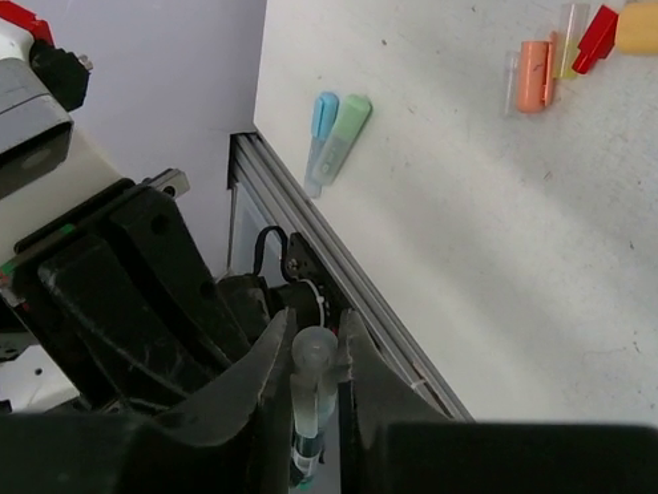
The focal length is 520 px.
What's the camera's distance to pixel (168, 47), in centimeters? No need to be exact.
66 cm.
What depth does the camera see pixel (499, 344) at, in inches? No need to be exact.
15 in.
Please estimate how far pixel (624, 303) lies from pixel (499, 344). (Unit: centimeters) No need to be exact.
11 cm.
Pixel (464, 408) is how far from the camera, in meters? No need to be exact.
0.42 m.
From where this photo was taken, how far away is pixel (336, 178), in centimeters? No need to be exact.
55 cm.
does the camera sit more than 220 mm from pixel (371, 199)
Yes.
